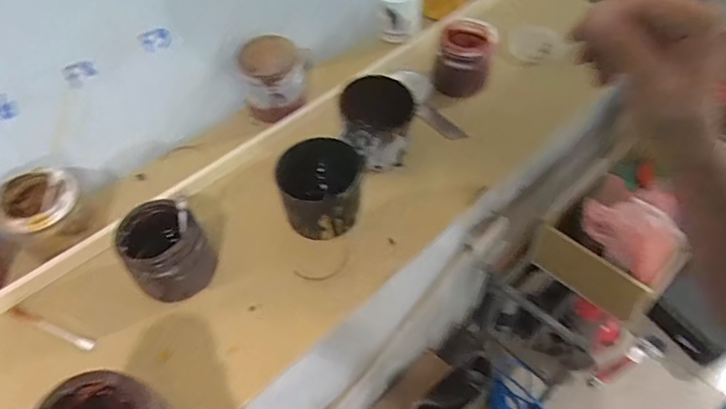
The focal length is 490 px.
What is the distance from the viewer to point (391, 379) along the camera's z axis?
1.331 metres

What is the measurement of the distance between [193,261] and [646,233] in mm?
954

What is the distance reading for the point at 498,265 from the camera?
4.400ft

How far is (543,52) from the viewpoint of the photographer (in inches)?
19.74

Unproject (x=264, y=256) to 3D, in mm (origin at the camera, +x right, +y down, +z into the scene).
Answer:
(-76, 40, 377)

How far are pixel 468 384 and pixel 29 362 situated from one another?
116.5 centimetres

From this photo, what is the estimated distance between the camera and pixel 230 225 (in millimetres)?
391

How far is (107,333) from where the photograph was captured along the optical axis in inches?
13.30

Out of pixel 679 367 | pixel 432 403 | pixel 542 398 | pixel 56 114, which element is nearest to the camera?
pixel 56 114

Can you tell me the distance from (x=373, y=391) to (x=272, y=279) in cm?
102.9

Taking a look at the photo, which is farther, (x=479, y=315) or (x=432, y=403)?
(x=479, y=315)

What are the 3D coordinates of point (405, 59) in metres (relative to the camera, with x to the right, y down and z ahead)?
(0.043, -0.147, 0.492)

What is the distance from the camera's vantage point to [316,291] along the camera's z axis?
358mm

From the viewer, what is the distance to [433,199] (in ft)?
1.321

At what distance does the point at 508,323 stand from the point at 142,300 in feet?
4.401

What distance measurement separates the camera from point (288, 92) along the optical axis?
43.4 cm

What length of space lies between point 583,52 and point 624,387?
58.48 inches

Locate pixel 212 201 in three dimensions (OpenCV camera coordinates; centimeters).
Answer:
(-12.5, -0.2, 40.4)

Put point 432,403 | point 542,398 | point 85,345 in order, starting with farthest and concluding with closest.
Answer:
1. point 542,398
2. point 432,403
3. point 85,345

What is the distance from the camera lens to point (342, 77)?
0.501 metres

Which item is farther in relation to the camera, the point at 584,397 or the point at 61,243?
the point at 584,397

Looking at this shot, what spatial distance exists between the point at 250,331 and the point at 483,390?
3.759ft

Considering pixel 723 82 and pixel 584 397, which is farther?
pixel 584 397
